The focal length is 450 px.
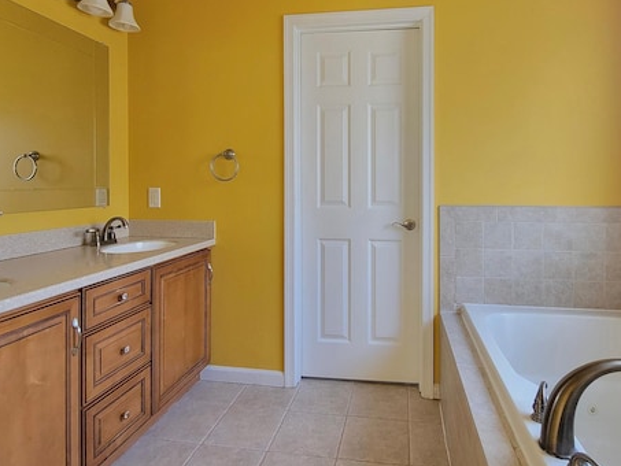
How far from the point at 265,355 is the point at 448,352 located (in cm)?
106

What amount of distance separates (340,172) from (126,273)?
1322mm

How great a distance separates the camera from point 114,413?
174 centimetres

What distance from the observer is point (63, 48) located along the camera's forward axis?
2070mm

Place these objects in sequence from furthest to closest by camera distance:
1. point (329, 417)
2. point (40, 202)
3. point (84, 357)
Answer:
point (329, 417) → point (40, 202) → point (84, 357)

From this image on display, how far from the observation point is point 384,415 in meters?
2.35

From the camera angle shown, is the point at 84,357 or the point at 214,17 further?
the point at 214,17

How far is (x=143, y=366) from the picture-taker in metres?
1.93

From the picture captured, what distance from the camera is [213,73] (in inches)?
99.5

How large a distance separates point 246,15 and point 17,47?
1.21 m

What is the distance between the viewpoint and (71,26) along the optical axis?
6.98ft

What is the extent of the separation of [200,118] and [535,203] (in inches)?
74.3

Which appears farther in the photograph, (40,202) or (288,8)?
(288,8)

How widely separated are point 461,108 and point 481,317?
1067 mm

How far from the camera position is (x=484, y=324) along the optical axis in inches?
85.9

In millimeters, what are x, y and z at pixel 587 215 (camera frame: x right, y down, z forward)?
(1400, -96, 2379)

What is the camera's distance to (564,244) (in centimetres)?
241

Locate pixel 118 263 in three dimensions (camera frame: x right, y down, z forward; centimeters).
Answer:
(-76, 12, 174)

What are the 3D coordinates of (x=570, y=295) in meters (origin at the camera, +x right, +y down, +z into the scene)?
(1.33, 0.31, 2.43)

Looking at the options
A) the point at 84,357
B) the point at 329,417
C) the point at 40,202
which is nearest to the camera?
the point at 84,357

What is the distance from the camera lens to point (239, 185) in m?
2.57

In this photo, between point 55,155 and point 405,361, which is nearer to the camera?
point 55,155

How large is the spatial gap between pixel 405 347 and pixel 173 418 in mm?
1299
